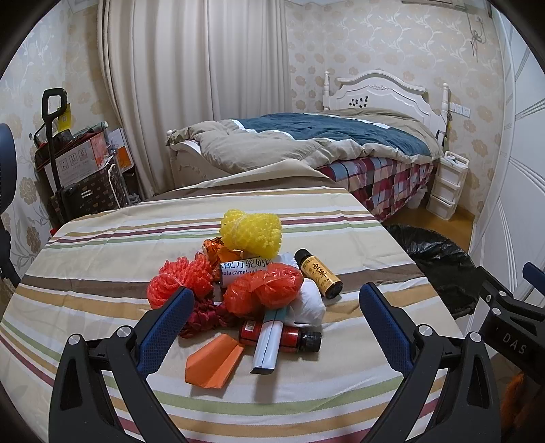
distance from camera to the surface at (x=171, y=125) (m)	1.604
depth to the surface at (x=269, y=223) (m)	0.220
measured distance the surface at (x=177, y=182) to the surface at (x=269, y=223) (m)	1.755
